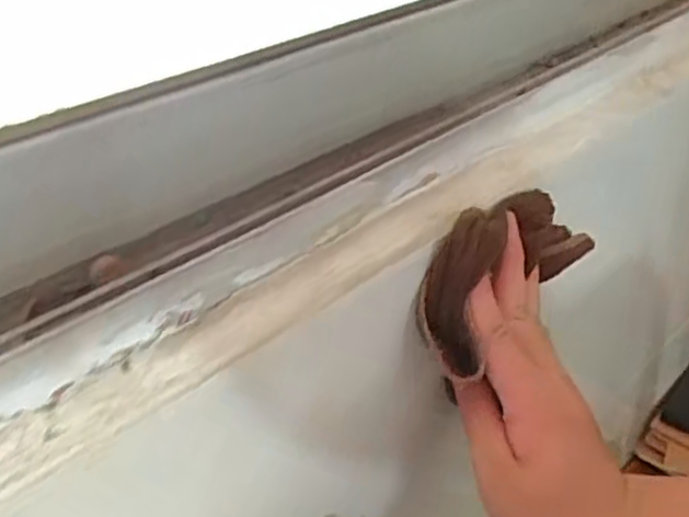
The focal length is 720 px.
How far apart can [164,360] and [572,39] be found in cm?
38.8

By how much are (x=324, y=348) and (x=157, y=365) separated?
0.257 feet

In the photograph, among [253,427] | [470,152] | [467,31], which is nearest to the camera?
[253,427]

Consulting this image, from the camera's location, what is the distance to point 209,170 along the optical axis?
34.1 cm

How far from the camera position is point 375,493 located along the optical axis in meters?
0.413

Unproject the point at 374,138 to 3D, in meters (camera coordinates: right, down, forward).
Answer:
(0.016, -0.067, 0.402)

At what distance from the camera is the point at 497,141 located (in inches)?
15.71

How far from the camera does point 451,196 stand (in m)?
0.382

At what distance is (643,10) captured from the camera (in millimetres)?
564

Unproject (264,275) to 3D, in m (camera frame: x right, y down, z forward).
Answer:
(-0.035, 0.007, 0.312)

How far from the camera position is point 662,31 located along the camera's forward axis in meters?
0.506

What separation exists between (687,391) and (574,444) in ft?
1.611

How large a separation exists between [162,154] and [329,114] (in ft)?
0.330

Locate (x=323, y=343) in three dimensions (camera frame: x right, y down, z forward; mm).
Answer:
(-9, 38, 323)

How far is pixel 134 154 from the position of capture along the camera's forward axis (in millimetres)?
307

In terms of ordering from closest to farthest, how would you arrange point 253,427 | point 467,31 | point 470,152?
point 253,427 < point 470,152 < point 467,31

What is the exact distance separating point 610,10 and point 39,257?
439mm

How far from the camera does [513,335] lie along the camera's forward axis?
0.368 meters

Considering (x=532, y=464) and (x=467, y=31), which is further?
(x=467, y=31)

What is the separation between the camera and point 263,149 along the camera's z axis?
36.1cm

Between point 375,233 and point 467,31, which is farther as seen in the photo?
point 467,31

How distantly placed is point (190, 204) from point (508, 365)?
0.576 feet
